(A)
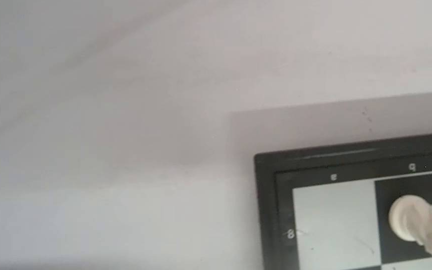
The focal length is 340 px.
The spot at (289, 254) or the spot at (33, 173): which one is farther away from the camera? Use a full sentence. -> Depth comparison of the spot at (289, 254) and the spot at (33, 173): the farther is the spot at (33, 173).
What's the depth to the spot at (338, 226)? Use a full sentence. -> The scene depth at the spot at (338, 226) is 0.137 metres.
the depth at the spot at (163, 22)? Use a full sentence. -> The spot at (163, 22) sits 0.167 metres from the camera.
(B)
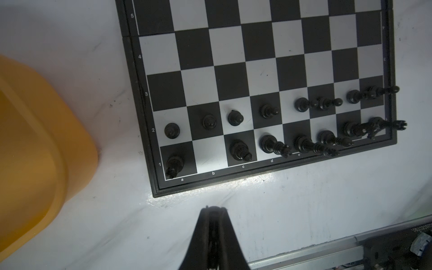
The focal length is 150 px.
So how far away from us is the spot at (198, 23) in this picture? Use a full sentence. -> The spot at (198, 23) has a depth from the camera of 0.159 metres.
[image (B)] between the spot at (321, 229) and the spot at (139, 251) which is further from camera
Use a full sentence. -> Between the spot at (321, 229) and the spot at (139, 251), the one lying at greater depth is the spot at (321, 229).
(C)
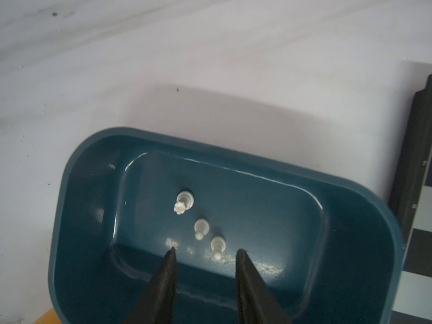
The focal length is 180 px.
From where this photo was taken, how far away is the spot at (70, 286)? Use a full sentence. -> The camera is separated from the spot at (70, 286) by 0.152 metres.
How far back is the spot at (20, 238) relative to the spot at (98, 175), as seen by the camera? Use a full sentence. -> The additional distance from the camera to the spot at (20, 238), beyond the spot at (98, 175), is 0.043 metres.
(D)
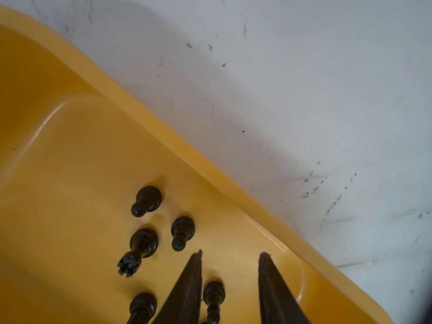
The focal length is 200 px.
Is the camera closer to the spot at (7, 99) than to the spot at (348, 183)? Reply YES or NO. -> YES.
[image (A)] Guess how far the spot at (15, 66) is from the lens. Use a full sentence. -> The depth of the spot at (15, 66) is 0.174 metres.
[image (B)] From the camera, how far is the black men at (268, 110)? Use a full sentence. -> Along the camera's viewing axis, the black men at (268, 110) is 0.166 metres out.
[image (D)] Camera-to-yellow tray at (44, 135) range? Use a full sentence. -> Along the camera's viewing axis, the yellow tray at (44, 135) is 0.128 metres out.
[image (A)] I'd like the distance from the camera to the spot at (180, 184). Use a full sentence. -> Along the camera's viewing axis, the spot at (180, 184) is 0.165 metres out.
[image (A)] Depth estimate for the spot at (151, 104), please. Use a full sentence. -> The scene depth at the spot at (151, 104) is 0.167 metres.
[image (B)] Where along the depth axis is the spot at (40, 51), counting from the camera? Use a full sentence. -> The spot at (40, 51) appears at a camera distance of 0.161 metres.
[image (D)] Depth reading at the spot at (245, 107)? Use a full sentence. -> The spot at (245, 107) has a depth from the camera of 0.129 metres.
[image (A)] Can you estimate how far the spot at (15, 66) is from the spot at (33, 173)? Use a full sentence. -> The spot at (33, 173) and the spot at (15, 66) are 0.045 metres apart.
